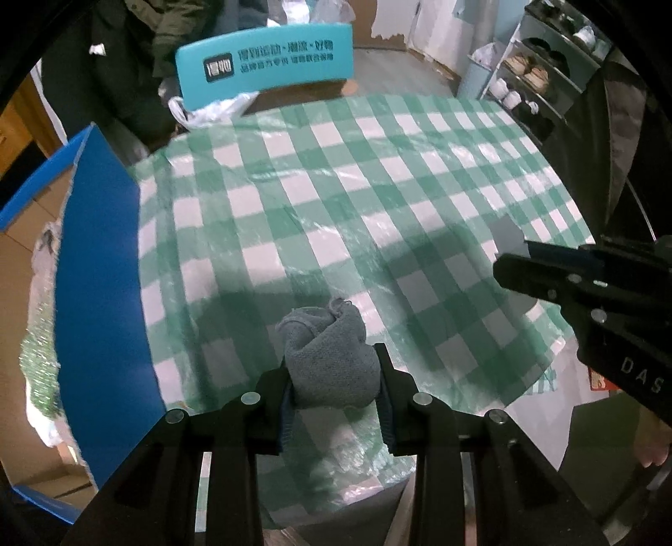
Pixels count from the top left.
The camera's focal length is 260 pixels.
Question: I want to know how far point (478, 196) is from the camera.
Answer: 0.279 m

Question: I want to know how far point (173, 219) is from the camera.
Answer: 0.200 m

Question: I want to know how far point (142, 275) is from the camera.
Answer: 0.191 m

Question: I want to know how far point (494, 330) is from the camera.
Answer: 0.207 m

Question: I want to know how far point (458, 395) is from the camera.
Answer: 0.177 m

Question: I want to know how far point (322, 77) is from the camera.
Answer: 0.398 m

